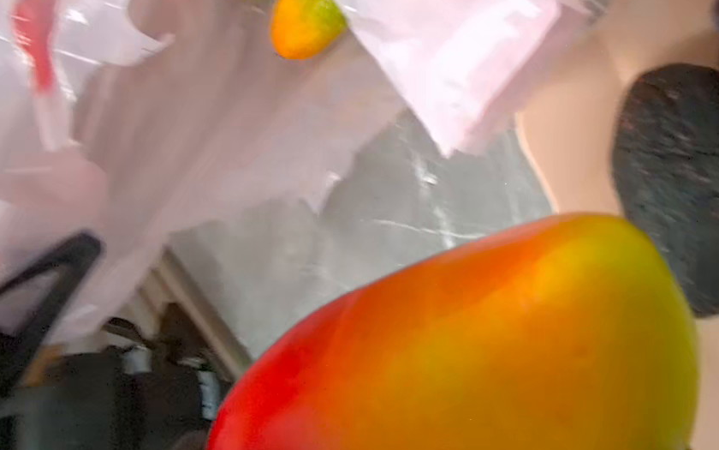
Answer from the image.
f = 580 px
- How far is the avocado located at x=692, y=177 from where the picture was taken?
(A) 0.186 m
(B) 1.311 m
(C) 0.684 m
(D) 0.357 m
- (A) 0.186 m
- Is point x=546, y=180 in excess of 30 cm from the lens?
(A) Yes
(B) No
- (B) No
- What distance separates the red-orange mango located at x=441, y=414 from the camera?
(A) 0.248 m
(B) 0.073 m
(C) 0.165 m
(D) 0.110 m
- (B) 0.073 m
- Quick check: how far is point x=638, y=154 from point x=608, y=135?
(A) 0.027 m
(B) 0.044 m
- (B) 0.044 m
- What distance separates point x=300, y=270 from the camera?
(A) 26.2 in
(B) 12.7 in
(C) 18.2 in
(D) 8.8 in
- (C) 18.2 in
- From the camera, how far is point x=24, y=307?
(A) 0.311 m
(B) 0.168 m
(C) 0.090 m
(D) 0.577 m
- (A) 0.311 m
